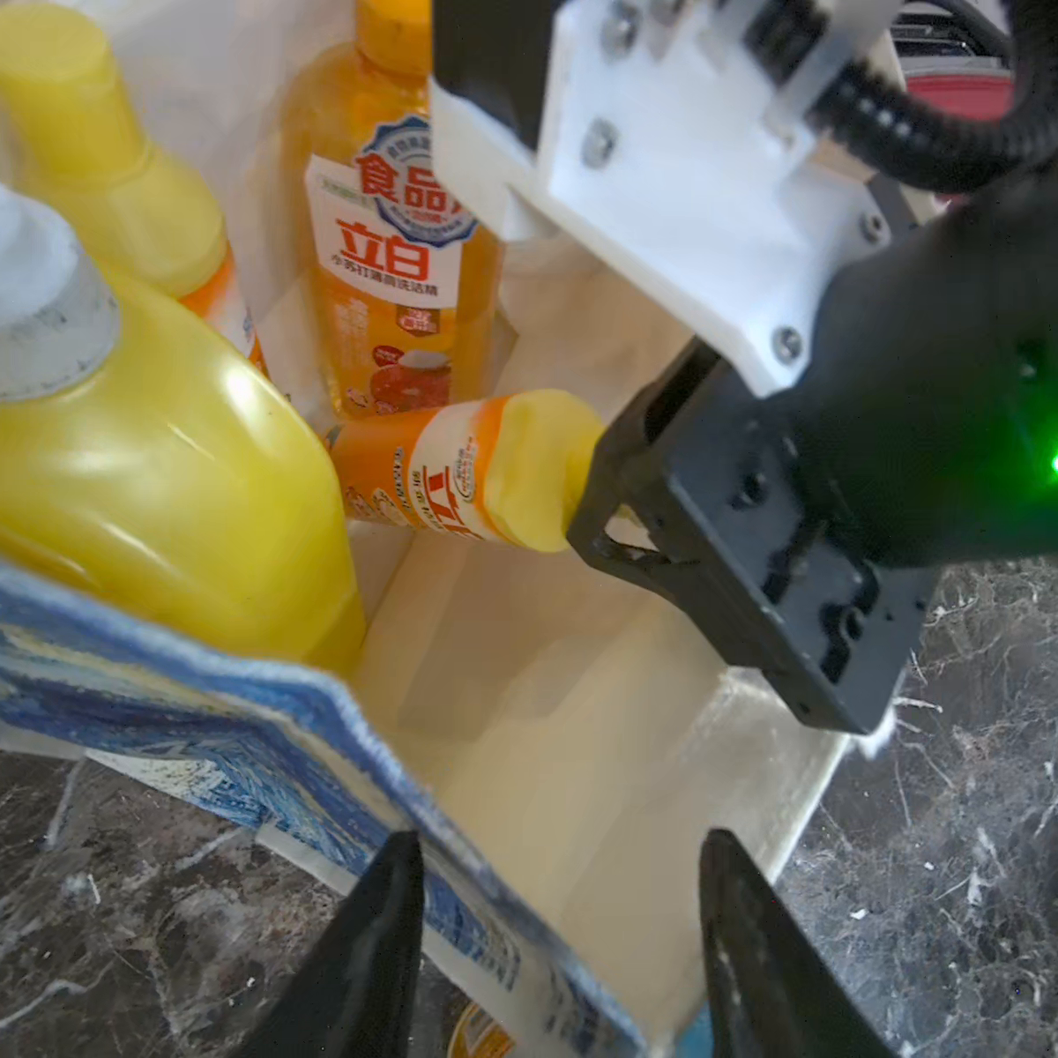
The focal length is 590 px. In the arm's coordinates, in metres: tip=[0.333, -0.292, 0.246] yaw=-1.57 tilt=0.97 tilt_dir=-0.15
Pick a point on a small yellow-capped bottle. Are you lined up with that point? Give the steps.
Small yellow-capped bottle: pixel (104, 155)
Spot straight below the gripper: (457, 864)
Gap right in the image: about -0.109 m
Gap up in the image: about 0.138 m
Image right, in the arm's axes = (cos(yaw), sin(yaw)) = (cos(-1.57), sin(-1.57)) = (0.001, -1.000)
Image up, in the arm's axes = (-sin(yaw), cos(yaw)) = (1.000, 0.001)
Move = gap right * image right + gap up * image up = -0.109 * (0.001, -1.000) + 0.138 * (1.000, 0.001) = (0.138, 0.109) m
Goal = tip + move = (0.333, -0.292) + (0.138, 0.109) = (0.471, -0.183) m
Length of the move = sqrt(0.138^2 + 0.109^2) = 0.176 m
Lined up (within 0.02 m)? 0.176 >= 0.02, so no
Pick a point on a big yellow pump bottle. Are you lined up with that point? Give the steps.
Big yellow pump bottle: pixel (104, 459)
Spot straight below the gripper: (457, 864)
Gap right in the image: about -0.087 m
Gap up in the image: about 0.063 m
Image right, in the arm's axes = (cos(yaw), sin(yaw)) = (cos(-1.57), sin(-1.57)) = (0.001, -1.000)
Image up, in the arm's axes = (-sin(yaw), cos(yaw)) = (1.000, 0.001)
Move = gap right * image right + gap up * image up = -0.087 * (0.001, -1.000) + 0.063 * (1.000, 0.001) = (0.063, 0.087) m
Goal = tip + move = (0.333, -0.292) + (0.063, 0.087) = (0.396, -0.205) m
Length of the move = sqrt(0.063^2 + 0.087^2) = 0.107 m
Lined up (within 0.02 m)? 0.107 >= 0.02, so no
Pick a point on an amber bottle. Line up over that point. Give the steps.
Amber bottle: pixel (392, 256)
Spot straight below the gripper: (457, 864)
Gap right in the image: about -0.052 m
Gap up in the image: about 0.196 m
Image right, in the arm's axes = (cos(yaw), sin(yaw)) = (cos(-1.57), sin(-1.57)) = (0.001, -1.000)
Image up, in the arm's axes = (-sin(yaw), cos(yaw)) = (1.000, 0.001)
Move = gap right * image right + gap up * image up = -0.052 * (0.001, -1.000) + 0.196 * (1.000, 0.001) = (0.196, 0.052) m
Goal = tip + move = (0.333, -0.292) + (0.196, 0.052) = (0.529, -0.240) m
Length of the move = sqrt(0.196^2 + 0.052^2) = 0.203 m
Lined up before the move (within 0.02 m)? 0.203 >= 0.02, so no
